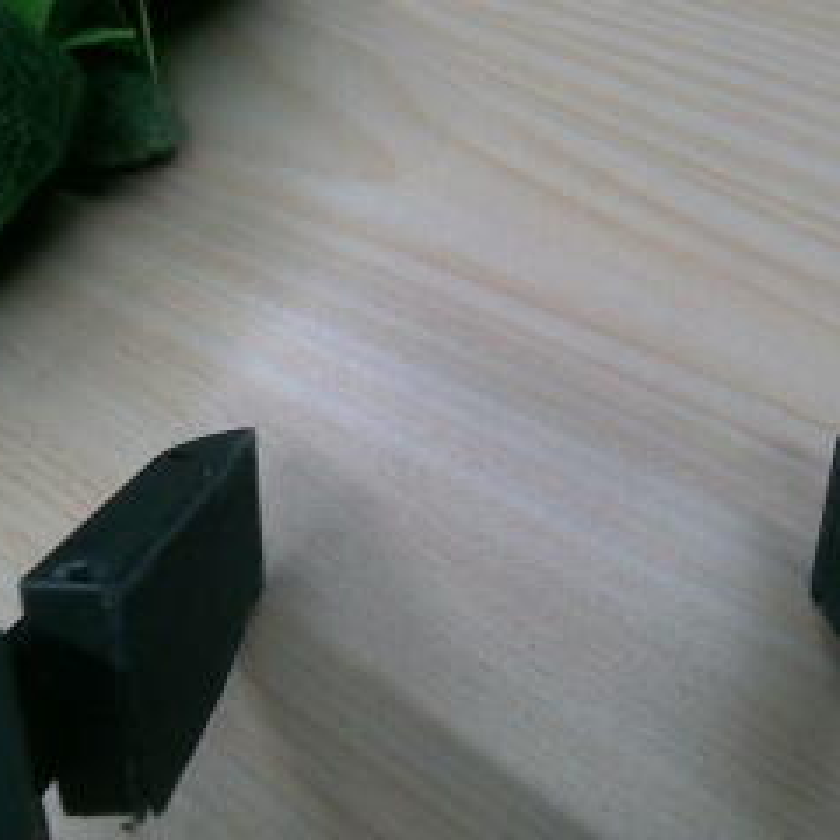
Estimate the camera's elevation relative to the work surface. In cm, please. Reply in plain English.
The camera is at 10.2 cm.

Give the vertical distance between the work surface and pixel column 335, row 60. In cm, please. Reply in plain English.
It's 0.0 cm up.

